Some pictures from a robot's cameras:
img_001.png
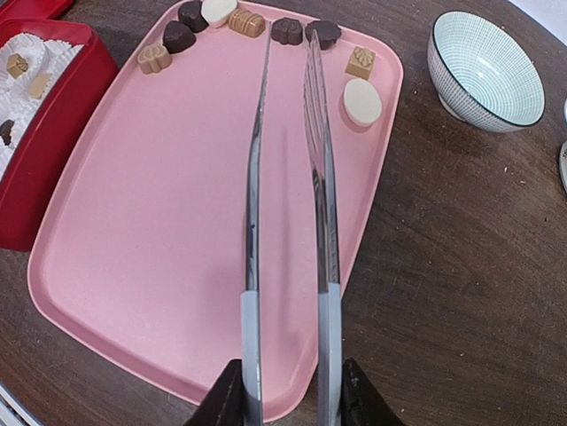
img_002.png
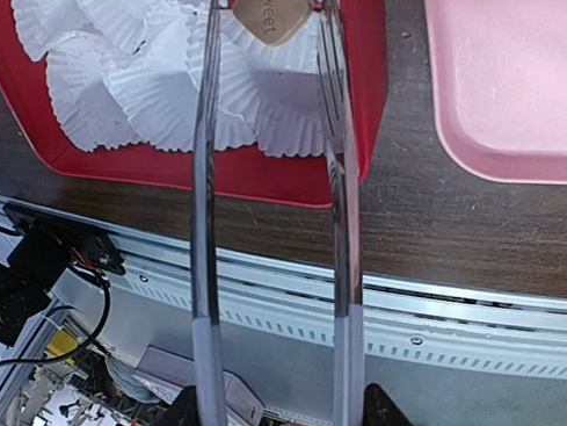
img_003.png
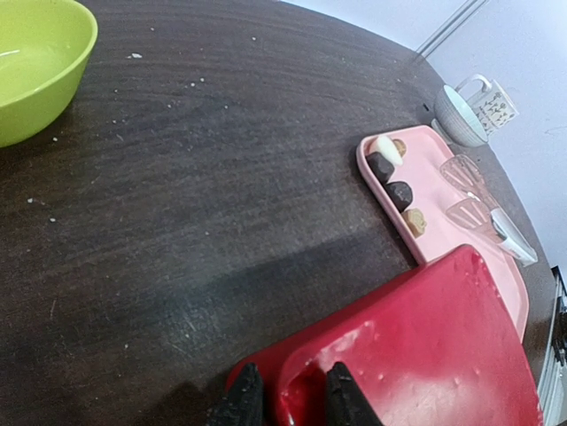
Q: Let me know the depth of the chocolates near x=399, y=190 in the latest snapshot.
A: around 9.8 inches
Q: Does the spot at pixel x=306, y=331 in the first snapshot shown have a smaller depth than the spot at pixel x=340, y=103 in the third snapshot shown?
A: yes
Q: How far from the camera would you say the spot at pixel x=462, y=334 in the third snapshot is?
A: around 5.4 inches
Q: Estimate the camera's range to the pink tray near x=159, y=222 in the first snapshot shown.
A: around 7.6 inches
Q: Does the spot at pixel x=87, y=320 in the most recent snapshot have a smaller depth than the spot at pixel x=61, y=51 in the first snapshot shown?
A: yes
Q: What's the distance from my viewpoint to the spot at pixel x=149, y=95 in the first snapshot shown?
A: around 8.4 inches
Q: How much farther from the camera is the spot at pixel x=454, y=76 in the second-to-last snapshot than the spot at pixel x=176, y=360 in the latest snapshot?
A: 0.9 inches
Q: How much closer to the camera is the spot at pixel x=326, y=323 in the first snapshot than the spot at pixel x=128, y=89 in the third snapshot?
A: 3.8 inches
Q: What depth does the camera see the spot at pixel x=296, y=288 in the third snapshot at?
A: around 6.9 inches
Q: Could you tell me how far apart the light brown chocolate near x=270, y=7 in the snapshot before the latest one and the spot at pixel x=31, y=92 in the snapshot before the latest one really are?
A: around 5.5 inches
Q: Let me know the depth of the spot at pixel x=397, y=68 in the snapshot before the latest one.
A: around 6.2 inches
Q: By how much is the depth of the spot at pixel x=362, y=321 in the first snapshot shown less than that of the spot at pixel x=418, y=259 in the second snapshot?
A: 2.2 inches
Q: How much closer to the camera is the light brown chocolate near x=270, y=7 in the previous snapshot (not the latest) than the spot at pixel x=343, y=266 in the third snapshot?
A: 2.7 inches
